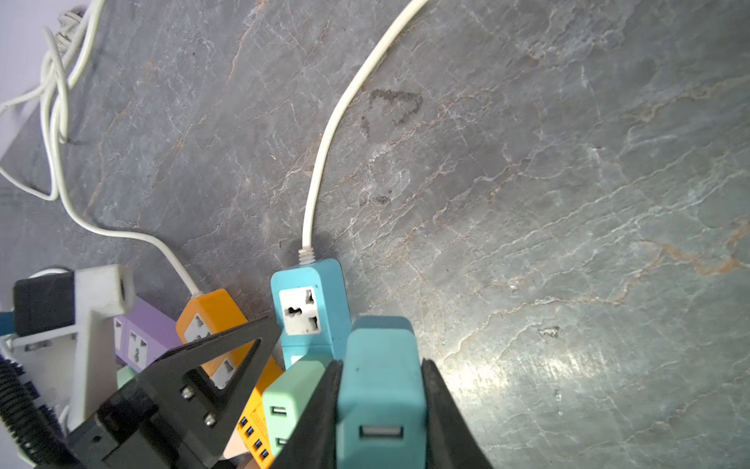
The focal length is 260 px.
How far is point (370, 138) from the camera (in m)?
0.206
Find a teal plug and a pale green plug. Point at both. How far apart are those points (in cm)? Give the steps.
Teal plug: at (381, 390), depth ≈ 7.4 cm
Pale green plug: at (290, 394), depth ≈ 15.4 cm
Difference across the image ≈ 7.2 cm
Depth difference = 15.4 − 7.4 = 8.0 cm
Straight-line distance = √(difference across the image² + depth difference²) = √(7.2² + 8.0²) = 10.8 cm
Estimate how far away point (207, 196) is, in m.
0.278
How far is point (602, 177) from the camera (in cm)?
15.4
